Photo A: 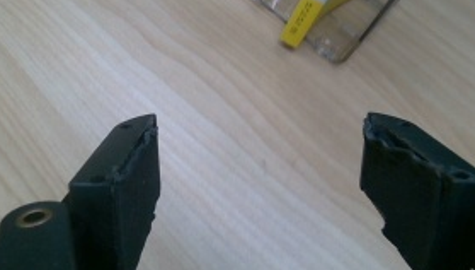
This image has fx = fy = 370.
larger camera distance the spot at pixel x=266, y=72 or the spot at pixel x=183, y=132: The spot at pixel x=266, y=72.
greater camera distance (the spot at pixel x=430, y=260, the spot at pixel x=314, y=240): The spot at pixel x=314, y=240.
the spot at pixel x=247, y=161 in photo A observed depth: 197 millimeters.
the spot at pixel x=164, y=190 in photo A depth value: 175 millimeters.
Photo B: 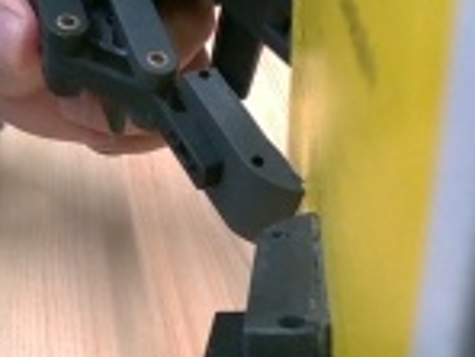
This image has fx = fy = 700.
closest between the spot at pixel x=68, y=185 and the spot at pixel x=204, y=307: The spot at pixel x=204, y=307.
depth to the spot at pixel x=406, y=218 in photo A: 80 millimeters.
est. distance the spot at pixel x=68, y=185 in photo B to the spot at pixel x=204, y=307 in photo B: 107 millimeters.
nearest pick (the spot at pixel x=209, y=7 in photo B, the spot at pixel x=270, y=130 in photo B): The spot at pixel x=209, y=7 in photo B.
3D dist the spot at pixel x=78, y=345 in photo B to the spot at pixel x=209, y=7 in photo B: 127 millimeters.
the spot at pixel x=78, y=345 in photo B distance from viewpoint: 255 millimeters.
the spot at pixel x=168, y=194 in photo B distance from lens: 334 millimeters.
